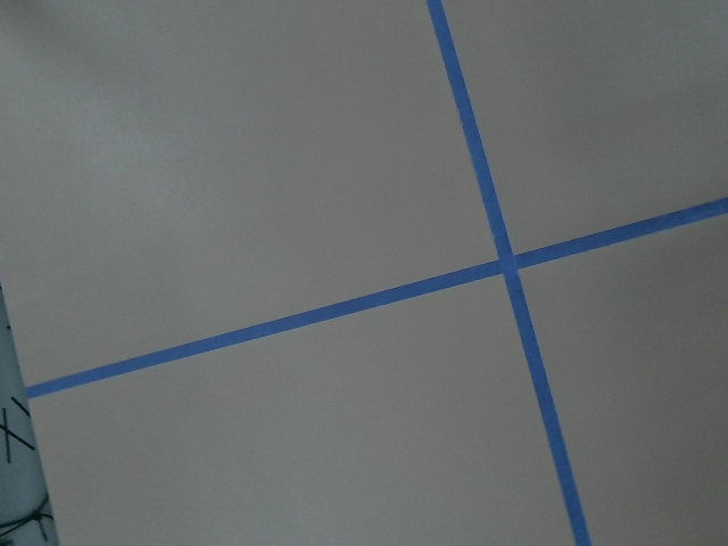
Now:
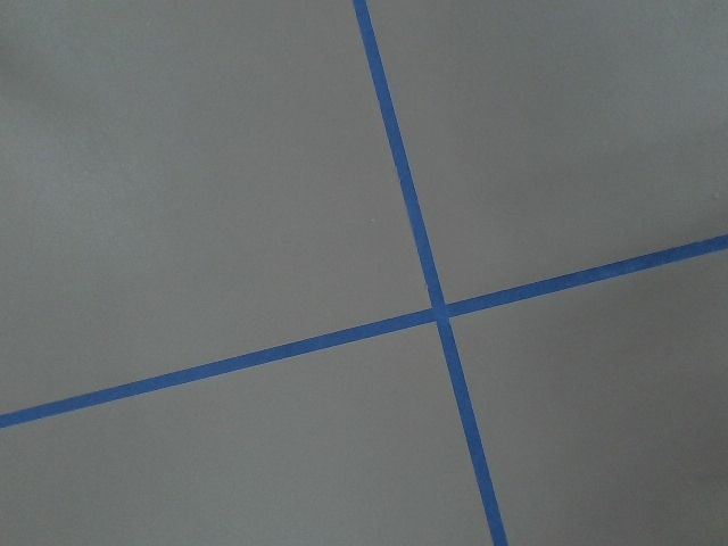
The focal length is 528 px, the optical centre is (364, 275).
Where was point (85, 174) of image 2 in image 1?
[137, 132]
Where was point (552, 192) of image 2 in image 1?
[630, 130]
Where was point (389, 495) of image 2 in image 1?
[456, 452]
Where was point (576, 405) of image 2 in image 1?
[656, 359]
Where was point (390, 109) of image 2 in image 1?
[450, 48]
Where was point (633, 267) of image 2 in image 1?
[721, 210]
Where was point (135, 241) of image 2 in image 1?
[190, 199]
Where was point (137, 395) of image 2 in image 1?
[198, 354]
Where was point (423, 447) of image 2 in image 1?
[491, 404]
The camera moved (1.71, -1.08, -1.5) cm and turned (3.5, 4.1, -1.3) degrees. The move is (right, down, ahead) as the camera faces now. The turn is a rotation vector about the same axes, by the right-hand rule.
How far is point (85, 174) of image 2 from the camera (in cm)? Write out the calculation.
In image 1: (137, 132)
Lens distortion: small
With the camera's turn undone = (137, 132) rotated by (-3.5, -4.1, 1.3) degrees = (98, 156)
Disparity in y = 156 − 174 = -18 px
Pixels from centre = 156 − 275 = -119 px
Depth = (focal length × move down − pixels from centre × move ahead) / disparity = (528 × (-1.08) − (-119) × (-1.5)) / (-18) = (-570.24 − 178.5) / (-18) = -748.74 / (-18) = 41.6 cm
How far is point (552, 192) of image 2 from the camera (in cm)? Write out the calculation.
In image 1: (630, 130)
Lens distortion: small
With the camera's turn undone = (630, 130) rotated by (-3.5, -4.1, 1.3) degrees = (584, 174)
Disparity in x = 584 − 552 = 32 px
Pixels from centre = 584 − 364 = 220 px
Depth = (focal length × move right − pixels from centre × move ahead) / disparity = (528 × 1.71 − 220 × (-1.5)) / 32 = (902.88 − (-330)) / 32 = 1232.88 / 32 = 38.5 cm
